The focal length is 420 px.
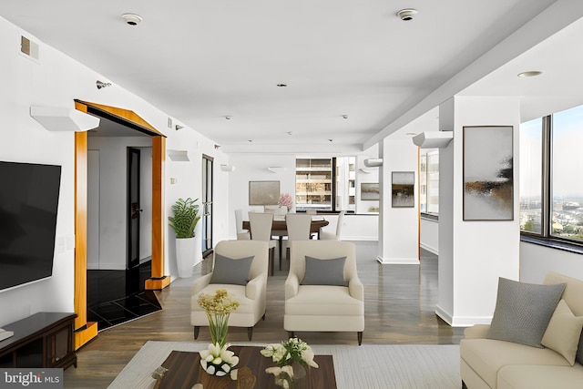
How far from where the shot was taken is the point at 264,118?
24.1 ft

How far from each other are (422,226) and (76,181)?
28.8ft

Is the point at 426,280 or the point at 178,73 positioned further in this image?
the point at 426,280

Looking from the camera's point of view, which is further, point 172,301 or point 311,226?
point 311,226

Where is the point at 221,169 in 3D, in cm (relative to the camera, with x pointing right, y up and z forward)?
(-168, 59, 1007)

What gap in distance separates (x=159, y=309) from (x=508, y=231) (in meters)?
4.16

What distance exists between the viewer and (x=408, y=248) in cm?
841

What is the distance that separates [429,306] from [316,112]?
3.38 metres

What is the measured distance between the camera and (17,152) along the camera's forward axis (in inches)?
124

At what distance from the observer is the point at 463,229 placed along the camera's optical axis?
4.52 meters

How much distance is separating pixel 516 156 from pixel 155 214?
4.90 m

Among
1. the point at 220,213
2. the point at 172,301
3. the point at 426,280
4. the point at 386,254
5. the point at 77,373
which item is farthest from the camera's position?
the point at 220,213

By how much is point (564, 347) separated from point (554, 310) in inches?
11.1

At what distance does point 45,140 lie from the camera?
346cm

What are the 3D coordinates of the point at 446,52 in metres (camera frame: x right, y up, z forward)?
(1.40, 1.28, 3.75)

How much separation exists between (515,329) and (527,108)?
3.25 meters

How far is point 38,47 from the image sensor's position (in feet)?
11.2

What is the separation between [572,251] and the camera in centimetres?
493

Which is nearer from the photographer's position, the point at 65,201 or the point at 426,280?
the point at 65,201

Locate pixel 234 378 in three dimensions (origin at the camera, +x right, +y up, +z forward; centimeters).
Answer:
(-32, -105, 238)

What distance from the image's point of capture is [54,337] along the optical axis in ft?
10.3

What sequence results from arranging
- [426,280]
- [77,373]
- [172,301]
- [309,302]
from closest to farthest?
1. [77,373]
2. [309,302]
3. [172,301]
4. [426,280]

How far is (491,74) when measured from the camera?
3664mm
